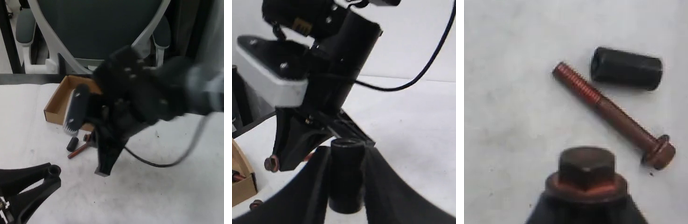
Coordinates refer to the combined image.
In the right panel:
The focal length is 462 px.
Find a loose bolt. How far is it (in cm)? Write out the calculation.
Position in the image: (610, 115)
Edge pixels: (568, 64), (669, 163)
Apparent size = √((669 − 568)² + (163 − 64)²) = 141 px
True size ≈ 7.1 cm
Distance from the camera = focal length × true size ÷ apparent size = 462 × 7.1 ÷ 141 = 23.3 cm
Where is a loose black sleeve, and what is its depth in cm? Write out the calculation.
Position in the image: (626, 67)
Edge pixels: (590, 63), (661, 76)
Apparent size = √((661 − 590)² + (76 − 63)²) = 72 px
True size ≈ 3.7 cm
Distance from the camera = focal length × true size ÷ apparent size = 462 × 3.7 ÷ 72 = 23.7 cm
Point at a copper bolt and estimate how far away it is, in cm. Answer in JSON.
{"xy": [587, 167], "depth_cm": 10.2}
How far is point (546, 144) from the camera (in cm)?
22.6
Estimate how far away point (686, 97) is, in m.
0.254
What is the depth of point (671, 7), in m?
0.256
